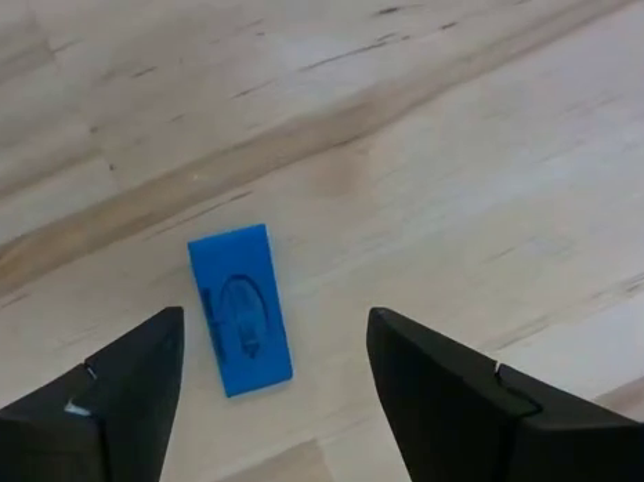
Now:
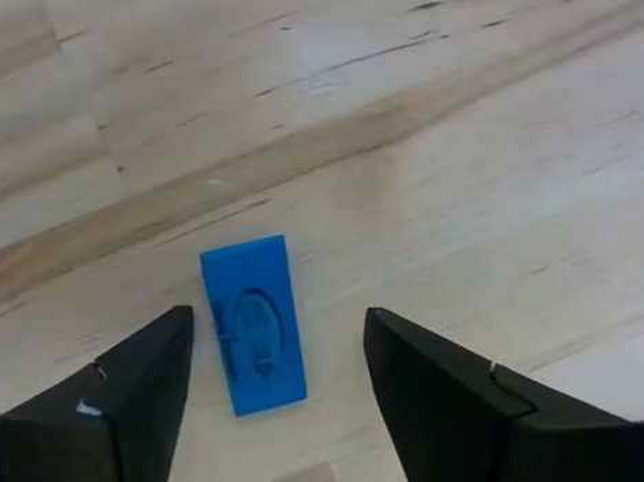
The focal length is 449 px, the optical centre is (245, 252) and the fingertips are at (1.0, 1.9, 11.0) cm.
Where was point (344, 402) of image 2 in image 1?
[329, 379]
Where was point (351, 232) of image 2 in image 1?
[328, 220]
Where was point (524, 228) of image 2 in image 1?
[490, 212]
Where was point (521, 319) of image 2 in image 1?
[492, 298]
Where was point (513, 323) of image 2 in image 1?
[485, 302]
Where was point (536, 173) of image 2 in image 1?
[499, 160]
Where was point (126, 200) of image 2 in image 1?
[118, 196]
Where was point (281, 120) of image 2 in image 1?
[257, 119]
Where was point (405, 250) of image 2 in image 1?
[380, 235]
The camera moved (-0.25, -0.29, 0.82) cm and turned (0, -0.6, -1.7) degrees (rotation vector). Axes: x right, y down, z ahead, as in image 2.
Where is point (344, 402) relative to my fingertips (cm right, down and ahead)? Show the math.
Match in image 1: (329, 379)
Lens distortion: small
Without the rotation = (329, 379) rotated by (0, 0.6, 1.7) degrees = (330, 382)
Disparity in y = 382 − 402 = -20 px
Pixels from centre = 382 − 252 = 130 px
Depth = (focal length × move down − pixels from centre × move ahead) / disparity = (449 × (-0.29) − 130 × 0.82) / (-20) = (-130.21 − 106.6) / (-20) = -236.81 / (-20) = 11.8 cm
Right of the camera = (x − centre x) × depth / focal length = (344 − 245) × 11.8 / 449 = 2.6 cm
Down from the camera = (y − centre y) × depth / focal length = (402 − 252) × 11.8 / 449 = 3.9 cm
From the fingertips = (right, down, depth) − fingertips = (2.6, 3.9, 11.8) − (1.0, 1.9, 11.0) = (1.6, 2.0, 0.8) cm
Between the fingers? no
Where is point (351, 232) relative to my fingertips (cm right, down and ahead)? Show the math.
Match in image 1: (328, 220)
Lens distortion: small
Without the rotation = (328, 220) rotated by (0, 0.6, 1.7) degrees = (334, 222)
Disparity in x = 334 − 351 = -17 px
Pixels from centre = 334 − 245 = 89 px
Depth = (focal length × move right − pixels from centre × move ahead) / disparity = (449 × (-0.25) − 89 × 0.82) / (-17) = (-112.25 − 72.98) / (-17) = -185.23 / (-17) = 10.9 cm
Right of the camera = (x − centre x) × depth / focal length = (351 − 245) × 10.9 / 449 = 2.6 cm
Down from the camera = (y − centre y) × depth / focal length = (232 − 252) × 10.9 / 449 = -0.5 cm
From the fingertips = (right, down, depth) − fingertips = (2.6, -0.5, 10.9) − (1.0, 1.9, 11.0) = (1.6, -2.4, -0.1) cm
Between the fingers? no
